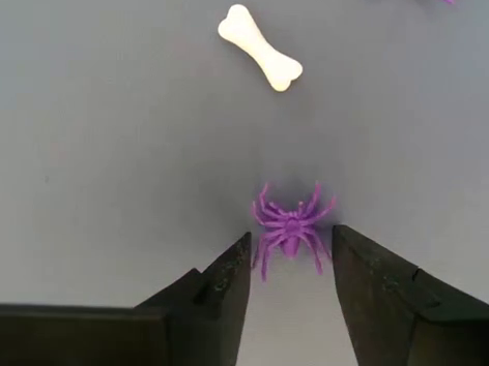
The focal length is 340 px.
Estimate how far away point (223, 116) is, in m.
0.097
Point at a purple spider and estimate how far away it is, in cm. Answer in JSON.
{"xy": [290, 226], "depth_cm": 10.6}
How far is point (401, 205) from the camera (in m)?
0.109
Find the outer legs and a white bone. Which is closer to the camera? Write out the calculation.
Outer legs: pixel (264, 269), depth ≈ 10.9 cm
White bone: pixel (259, 46), depth ≈ 8.9 cm
Compare the depths: 8.9 < 10.9
Answer: white bone
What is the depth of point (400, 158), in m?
0.105
